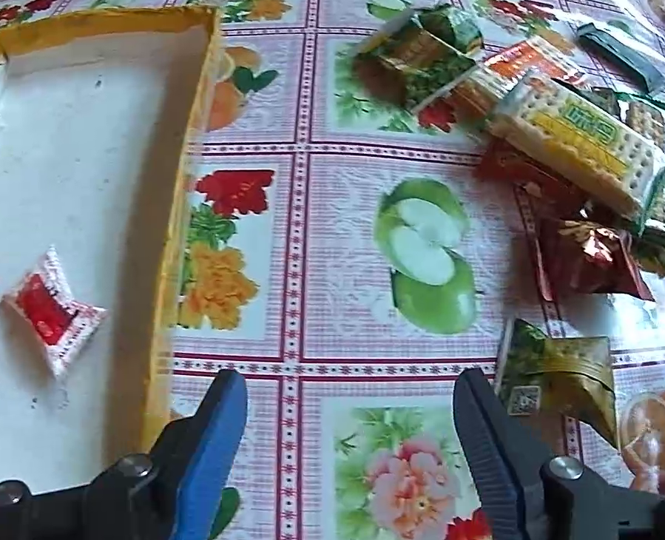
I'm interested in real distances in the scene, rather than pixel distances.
distance between point [398, 516] and point [260, 204]: 6.1 inches
direct distance point [555, 223]–point [522, 165]: 1.7 inches
point [422, 96] depth value: 10.1 inches
point [149, 378] observed depth: 5.6 inches
3D dist point [402, 157] to point [422, 96]: 1.9 inches
point [398, 516] depth: 6.0 inches
